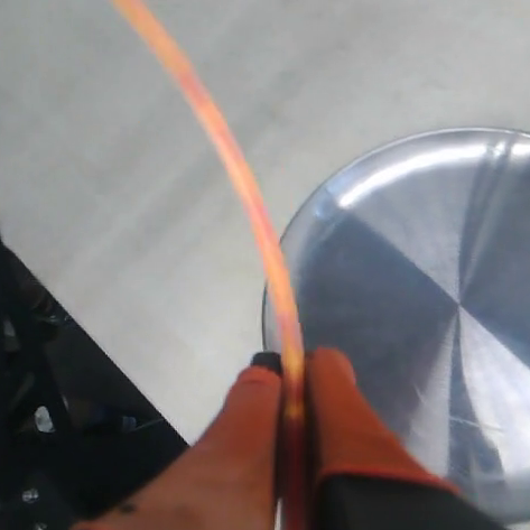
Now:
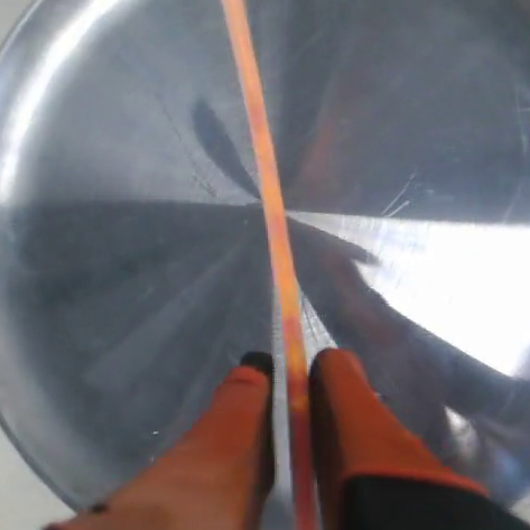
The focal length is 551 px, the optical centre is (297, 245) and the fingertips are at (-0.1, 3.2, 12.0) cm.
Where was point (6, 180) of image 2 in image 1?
[340, 202]
